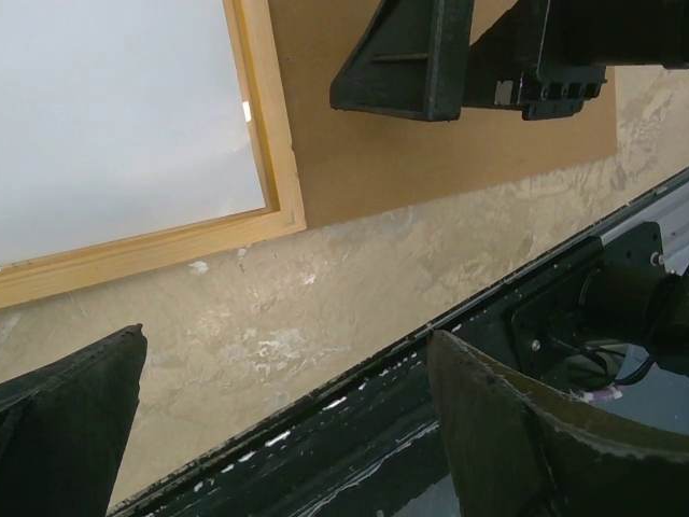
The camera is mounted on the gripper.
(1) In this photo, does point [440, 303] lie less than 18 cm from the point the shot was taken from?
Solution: no
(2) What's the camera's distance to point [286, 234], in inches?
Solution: about 11.1 in
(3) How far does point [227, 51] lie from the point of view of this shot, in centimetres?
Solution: about 25.1 cm
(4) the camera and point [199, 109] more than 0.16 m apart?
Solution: yes
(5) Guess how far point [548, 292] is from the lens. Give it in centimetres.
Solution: about 39.8 cm
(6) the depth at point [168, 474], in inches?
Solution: about 10.5 in
